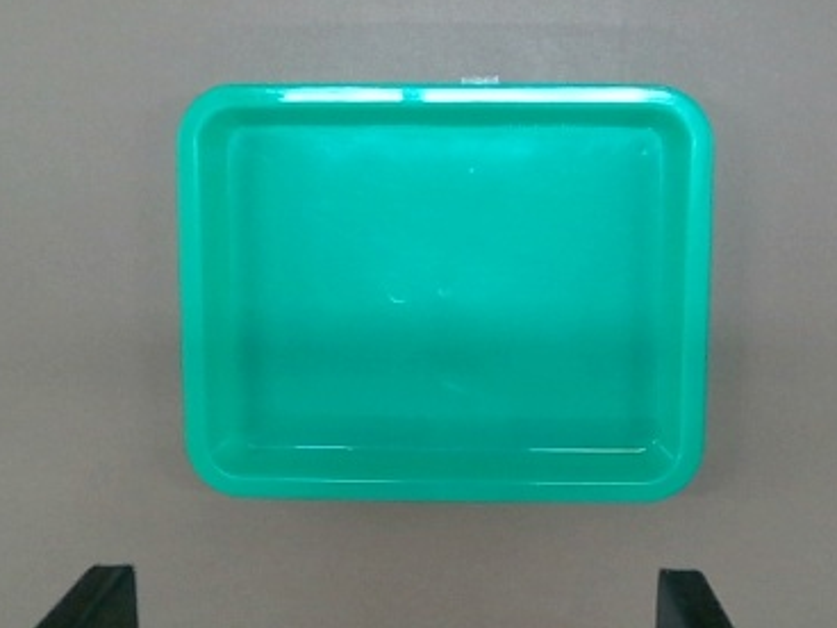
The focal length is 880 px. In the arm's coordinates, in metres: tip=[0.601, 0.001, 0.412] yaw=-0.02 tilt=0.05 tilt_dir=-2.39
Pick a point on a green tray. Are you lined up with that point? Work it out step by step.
Green tray: at (444, 285)
Spot straight below the gripper: (461, 272)
Offset right in the picture ≈ -0.011 m
Offset up in the picture ≈ -0.008 m
Picture right, in the arm's axes = (cos(yaw), sin(yaw)) = (cos(-0.02), sin(-0.02)) = (1.000, -0.020)
Picture up, in the arm's axes = (-sin(yaw), cos(yaw)) = (0.020, 1.000)
Move = offset right × picture right + offset up × picture up = -0.011 × (1.000, -0.020) + (-0.008) × (0.020, 1.000) = (-0.011, -0.008) m
New position = tip + move = (0.601, 0.001) + (-0.011, -0.008) = (0.590, -0.007) m
Distance to move = √((-0.011)² + (-0.008)²) = 0.014 m
Lined up (within 0.02 m)? 0.014 < 0.02, so yes
